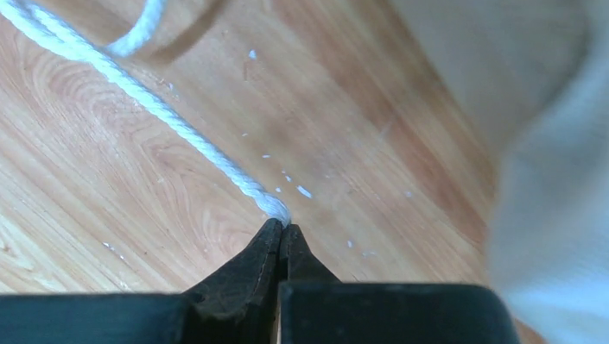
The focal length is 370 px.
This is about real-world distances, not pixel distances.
The vector from pixel (200, 163) to pixel (117, 241) has a length of 6cm.
The vector from pixel (491, 200) to pixel (4, 280) has a length of 26cm.
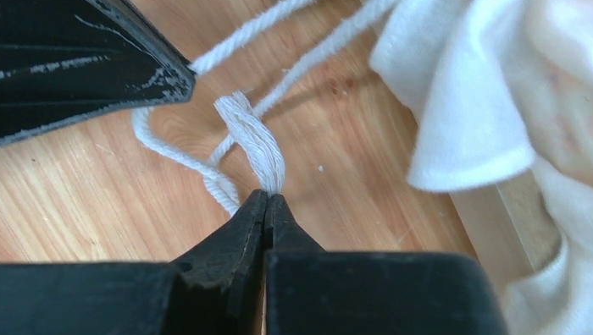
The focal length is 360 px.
The vector from pixel (143, 97) to pixel (123, 251) has a length of 13cm.
The vector from pixel (92, 87) to pixel (419, 180) has a length of 11cm.
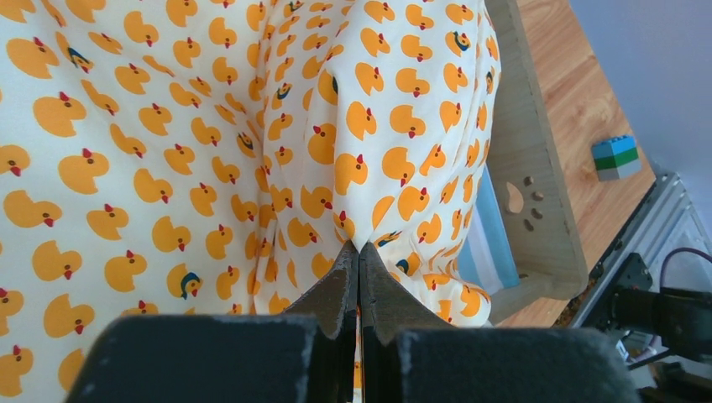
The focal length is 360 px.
The vector from pixel (417, 200) to pixel (45, 159) has a length of 14cm.
The vector from pixel (223, 230) to pixel (515, 251) has a length of 31cm.
